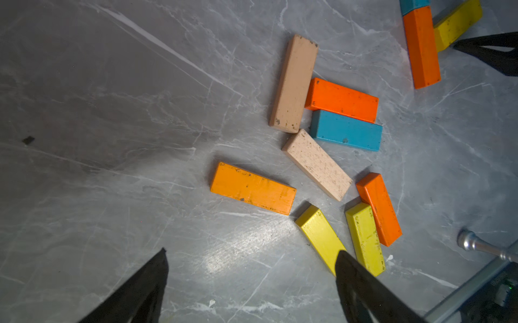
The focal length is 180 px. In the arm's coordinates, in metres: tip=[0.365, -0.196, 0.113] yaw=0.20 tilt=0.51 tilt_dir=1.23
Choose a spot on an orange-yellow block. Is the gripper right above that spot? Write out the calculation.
Orange-yellow block: pixel (238, 184)
Going straight down, the gripper lands at: (228, 207)
Error right in the image ≈ 0.008 m
Error up in the image ≈ 0.025 m
Image right, in the arm's axes = (cos(yaw), sin(yaw)) = (cos(0.20), sin(0.20)) = (0.980, 0.199)
Image up, in the arm's axes = (-sin(yaw), cos(yaw)) = (-0.199, 0.980)
Move = error right × image right + error up × image up = 0.008 × (0.980, 0.199) + 0.025 × (-0.199, 0.980) = (0.003, 0.026) m
Target = tip + move = (0.365, -0.196) + (0.003, 0.026) = (0.368, -0.170) m
Length of the move = √(0.003² + 0.026²) = 0.026 m
Lined up (within 0.02 m)? 0.026 ≥ 0.02, so no
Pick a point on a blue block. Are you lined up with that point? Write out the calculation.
Blue block: pixel (335, 128)
Going straight down, the gripper lands at: (228, 207)
Error right in the image ≈ 0.116 m
Error up in the image ≈ 0.078 m
Image right, in the arm's axes = (cos(yaw), sin(yaw)) = (cos(0.20), sin(0.20)) = (0.980, 0.199)
Image up, in the arm's axes = (-sin(yaw), cos(yaw)) = (-0.199, 0.980)
Move = error right × image right + error up × image up = 0.116 × (0.980, 0.199) + 0.078 × (-0.199, 0.980) = (0.098, 0.100) m
Target = tip + move = (0.365, -0.196) + (0.098, 0.100) = (0.463, -0.096) m
Length of the move = √(0.098² + 0.100²) = 0.140 m
Lined up (within 0.02 m)? 0.140 ≥ 0.02, so no
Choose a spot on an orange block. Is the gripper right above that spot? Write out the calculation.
Orange block: pixel (371, 187)
Going straight down, the gripper lands at: (228, 207)
Error right in the image ≈ 0.171 m
Error up in the image ≈ 0.013 m
Image right, in the arm's axes = (cos(yaw), sin(yaw)) = (cos(0.20), sin(0.20)) = (0.980, 0.199)
Image up, in the arm's axes = (-sin(yaw), cos(yaw)) = (-0.199, 0.980)
Move = error right × image right + error up × image up = 0.171 × (0.980, 0.199) + 0.013 × (-0.199, 0.980) = (0.165, 0.047) m
Target = tip + move = (0.365, -0.196) + (0.165, 0.047) = (0.530, -0.149) m
Length of the move = √(0.165² + 0.047²) = 0.172 m
Lined up (within 0.02 m)? 0.172 ≥ 0.02, so no
